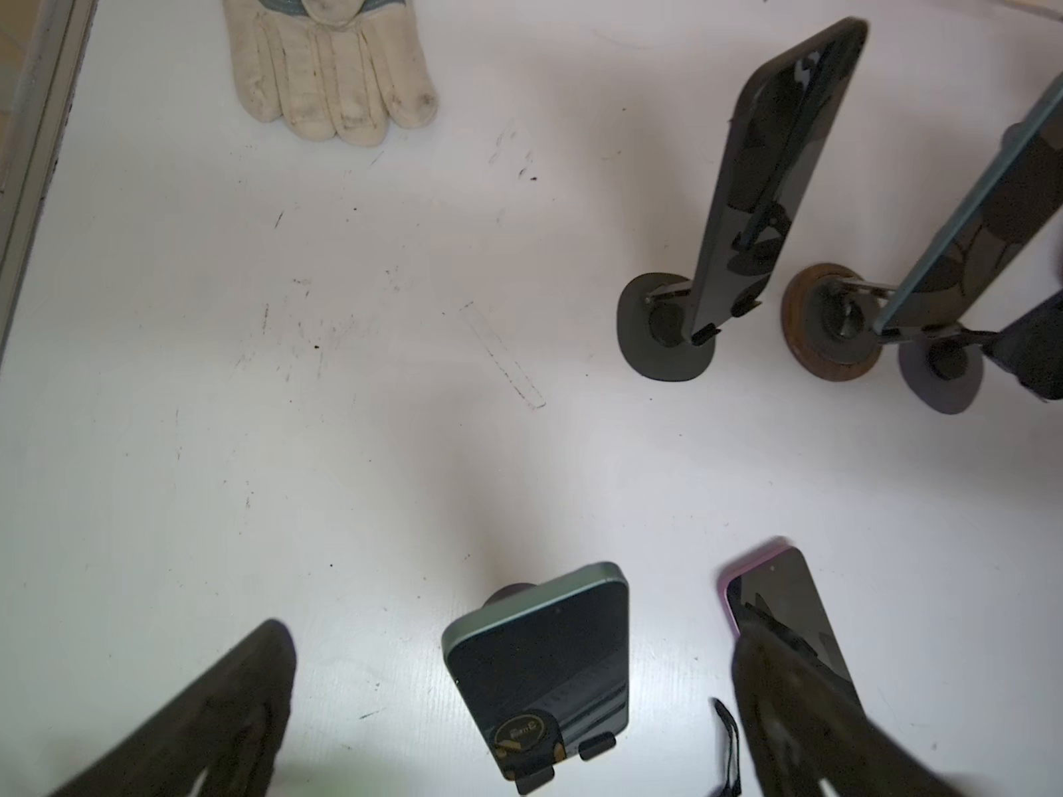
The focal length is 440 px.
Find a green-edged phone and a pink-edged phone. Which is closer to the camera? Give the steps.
Green-edged phone: pixel (539, 669), depth ~ 17.2 cm
Pink-edged phone: pixel (782, 599), depth ~ 32.1 cm
Compare the depths: 17.2 < 32.1
Closer: green-edged phone
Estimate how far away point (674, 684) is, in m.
0.309
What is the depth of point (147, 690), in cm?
26.4
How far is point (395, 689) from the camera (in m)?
0.284
